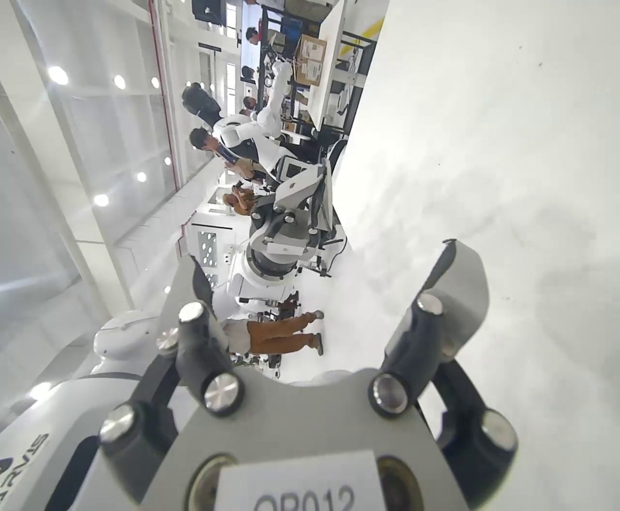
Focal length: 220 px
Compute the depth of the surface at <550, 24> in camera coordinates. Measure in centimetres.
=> ~13 centimetres
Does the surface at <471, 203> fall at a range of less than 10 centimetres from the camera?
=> no
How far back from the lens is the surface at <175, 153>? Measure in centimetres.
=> ~388 centimetres
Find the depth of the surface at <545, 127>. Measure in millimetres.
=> ~132 millimetres
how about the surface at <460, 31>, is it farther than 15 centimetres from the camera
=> yes
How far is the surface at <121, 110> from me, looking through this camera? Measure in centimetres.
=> ~291 centimetres
